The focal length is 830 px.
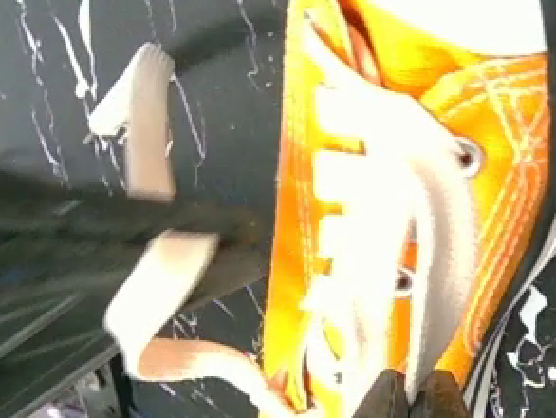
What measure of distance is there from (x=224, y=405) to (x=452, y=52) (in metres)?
0.28

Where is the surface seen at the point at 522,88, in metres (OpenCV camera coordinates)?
(0.043, -0.022, 0.143)

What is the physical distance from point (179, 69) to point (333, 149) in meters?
0.13

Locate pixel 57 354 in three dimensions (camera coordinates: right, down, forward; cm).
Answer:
(-4.7, 3.3, 19.4)

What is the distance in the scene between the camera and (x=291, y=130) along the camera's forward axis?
198 mm

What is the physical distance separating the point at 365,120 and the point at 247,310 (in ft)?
0.59

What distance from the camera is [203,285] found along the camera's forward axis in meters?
0.18

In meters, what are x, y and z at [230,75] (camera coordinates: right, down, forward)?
(-0.014, -0.043, 0.280)

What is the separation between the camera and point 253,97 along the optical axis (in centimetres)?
27.5

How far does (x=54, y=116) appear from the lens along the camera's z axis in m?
0.39

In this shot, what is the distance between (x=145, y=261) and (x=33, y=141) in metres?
0.27

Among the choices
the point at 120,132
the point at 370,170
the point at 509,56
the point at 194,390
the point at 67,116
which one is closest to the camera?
the point at 509,56

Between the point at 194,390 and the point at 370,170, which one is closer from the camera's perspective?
the point at 370,170

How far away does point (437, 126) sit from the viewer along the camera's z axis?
152 millimetres

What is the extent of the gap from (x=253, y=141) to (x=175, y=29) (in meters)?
0.04

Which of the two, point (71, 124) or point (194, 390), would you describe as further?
point (194, 390)

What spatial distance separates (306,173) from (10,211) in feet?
0.21

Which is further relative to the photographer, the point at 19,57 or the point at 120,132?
the point at 19,57

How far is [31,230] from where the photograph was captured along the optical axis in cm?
16.6

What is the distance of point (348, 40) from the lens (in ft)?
0.54

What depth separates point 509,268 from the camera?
167mm

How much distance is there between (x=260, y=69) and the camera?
26.6 cm

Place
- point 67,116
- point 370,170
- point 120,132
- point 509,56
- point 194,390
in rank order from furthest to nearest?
point 194,390 > point 67,116 > point 120,132 > point 370,170 > point 509,56
